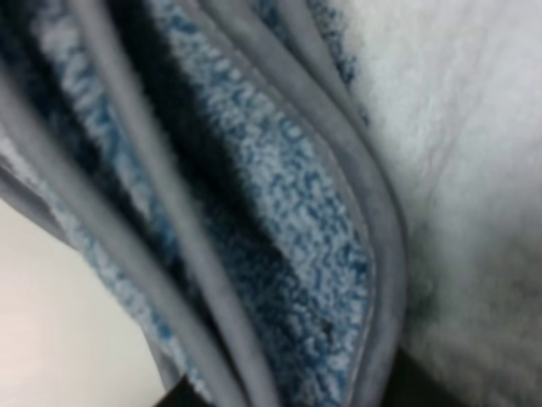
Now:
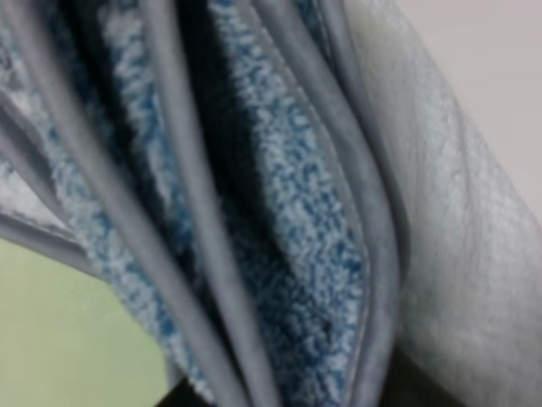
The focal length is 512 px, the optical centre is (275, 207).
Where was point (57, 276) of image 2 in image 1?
out of view
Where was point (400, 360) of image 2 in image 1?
on the gripper
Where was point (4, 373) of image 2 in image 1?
out of view
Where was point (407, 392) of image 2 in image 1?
on the gripper
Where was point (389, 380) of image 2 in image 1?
on the gripper
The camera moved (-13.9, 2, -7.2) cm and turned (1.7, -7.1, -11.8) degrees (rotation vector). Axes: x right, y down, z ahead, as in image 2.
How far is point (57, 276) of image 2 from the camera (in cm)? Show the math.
Match in image 1: out of view, so can't triangulate
Estimated depth: about 22.2 cm
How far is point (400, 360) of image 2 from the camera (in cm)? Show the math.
Match in image 1: it moves with the camera, so can't triangulate
Estimated depth: about 9.2 cm
